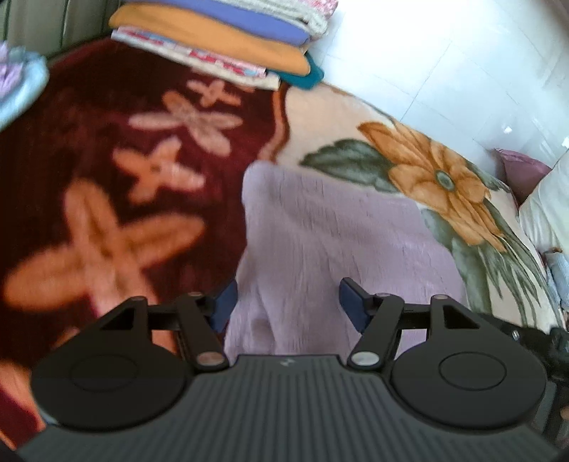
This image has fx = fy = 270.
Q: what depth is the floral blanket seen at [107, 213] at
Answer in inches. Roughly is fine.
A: 8
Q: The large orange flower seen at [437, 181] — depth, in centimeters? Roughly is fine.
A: 58
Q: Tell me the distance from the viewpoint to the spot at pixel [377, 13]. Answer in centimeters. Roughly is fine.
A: 56
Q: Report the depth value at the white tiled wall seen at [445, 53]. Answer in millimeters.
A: 614
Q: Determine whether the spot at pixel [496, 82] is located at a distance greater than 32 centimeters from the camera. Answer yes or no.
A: Yes.
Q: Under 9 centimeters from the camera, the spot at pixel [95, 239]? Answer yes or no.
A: No.
